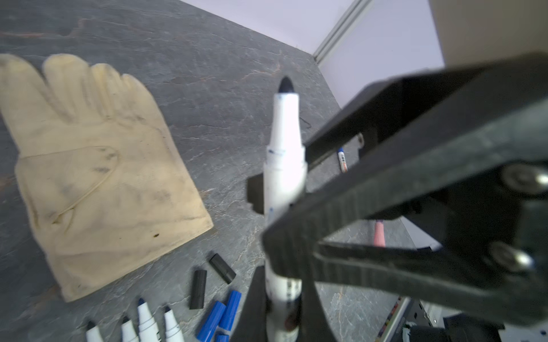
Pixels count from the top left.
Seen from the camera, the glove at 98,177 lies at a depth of 19.8 cm.
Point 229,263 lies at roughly 24.1 cm from the camera.
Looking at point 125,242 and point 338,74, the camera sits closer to point 125,242.
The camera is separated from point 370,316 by 33.3 cm.
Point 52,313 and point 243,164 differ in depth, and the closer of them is point 52,313.
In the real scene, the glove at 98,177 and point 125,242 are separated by 6.9 cm, point to point.
